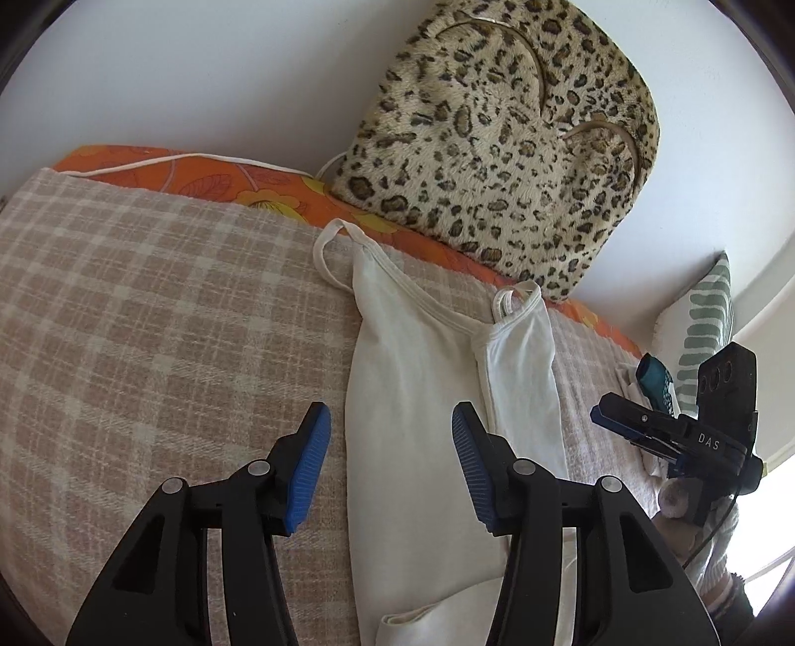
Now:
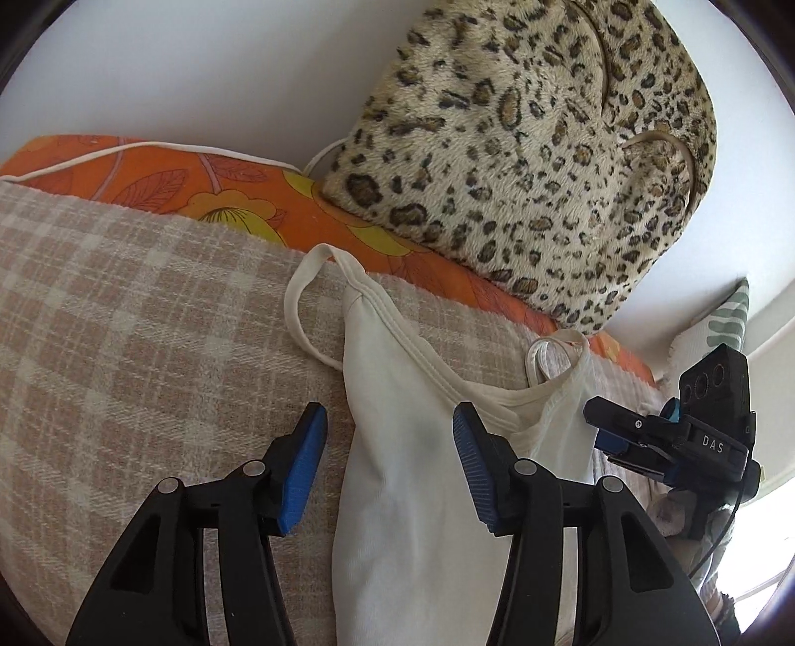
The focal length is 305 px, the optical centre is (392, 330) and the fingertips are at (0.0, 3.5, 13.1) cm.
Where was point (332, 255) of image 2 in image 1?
[342, 225]
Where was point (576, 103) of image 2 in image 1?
[517, 109]
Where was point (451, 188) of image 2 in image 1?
[424, 183]
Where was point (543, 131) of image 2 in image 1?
[491, 134]
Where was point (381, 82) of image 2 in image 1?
[370, 110]
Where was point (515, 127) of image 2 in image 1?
[468, 134]
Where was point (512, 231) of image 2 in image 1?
[474, 212]
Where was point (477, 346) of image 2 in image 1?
[449, 292]
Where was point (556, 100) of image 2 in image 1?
[500, 109]
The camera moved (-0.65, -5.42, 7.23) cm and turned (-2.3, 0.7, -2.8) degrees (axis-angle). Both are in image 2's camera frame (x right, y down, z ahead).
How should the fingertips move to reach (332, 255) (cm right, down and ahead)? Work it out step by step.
In image 1: (342, 225)
Lens distortion: too large to triangulate
Depth ~ 15.1 cm
Right of the camera ~ -3.1 cm
Down from the camera ~ -3.9 cm
Offset = (right, down, depth) - fingertips = (-3.1, -3.9, 15.1) - (0.0, 3.5, 13.1) = (-3.1, -7.4, 2.0) cm
Would closing now pinch that exact spot? no
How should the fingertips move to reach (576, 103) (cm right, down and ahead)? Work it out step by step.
In image 1: (517, 109)
Lens distortion: too large to triangulate
Depth ~ 15.8 cm
Right of the camera ~ 14.6 cm
Down from the camera ~ -18.0 cm
Offset = (right, down, depth) - fingertips = (14.6, -18.0, 15.8) - (0.0, 3.5, 13.1) = (14.6, -21.5, 2.7) cm
Would closing now pinch that exact spot? no
